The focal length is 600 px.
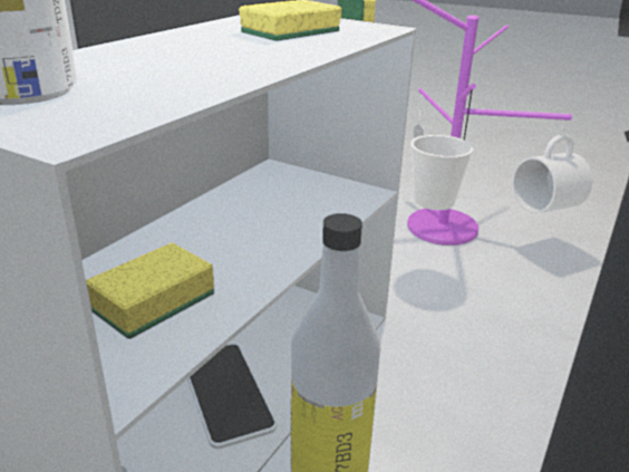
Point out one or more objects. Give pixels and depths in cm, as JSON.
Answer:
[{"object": "sponge", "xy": [150, 289], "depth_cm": 49.1}, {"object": "bottle", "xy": [334, 378], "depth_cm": 47.9}, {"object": "cup", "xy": [438, 171], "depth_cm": 83.5}, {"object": "mug", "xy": [540, 180], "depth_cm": 101.2}]

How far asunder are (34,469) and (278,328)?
1.244 feet

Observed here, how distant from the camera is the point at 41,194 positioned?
31.7 cm

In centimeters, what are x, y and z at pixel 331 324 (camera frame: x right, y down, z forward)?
(1.4, 6.9, 47.2)

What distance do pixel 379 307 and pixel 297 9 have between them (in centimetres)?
41.9

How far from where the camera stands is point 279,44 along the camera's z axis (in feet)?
1.868

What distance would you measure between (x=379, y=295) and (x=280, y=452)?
273 millimetres

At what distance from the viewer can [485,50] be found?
96.56 inches

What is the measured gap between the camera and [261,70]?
478mm

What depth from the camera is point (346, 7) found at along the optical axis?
0.910m

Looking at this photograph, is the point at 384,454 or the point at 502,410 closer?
the point at 384,454

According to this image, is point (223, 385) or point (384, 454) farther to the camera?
point (223, 385)

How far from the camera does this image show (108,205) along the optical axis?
60.0 centimetres

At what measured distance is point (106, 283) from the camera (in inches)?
19.54

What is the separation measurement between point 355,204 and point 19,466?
42.8 cm

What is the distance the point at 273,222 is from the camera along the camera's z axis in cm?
66.8

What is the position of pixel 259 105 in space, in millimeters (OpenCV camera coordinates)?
(-71, -168, 778)
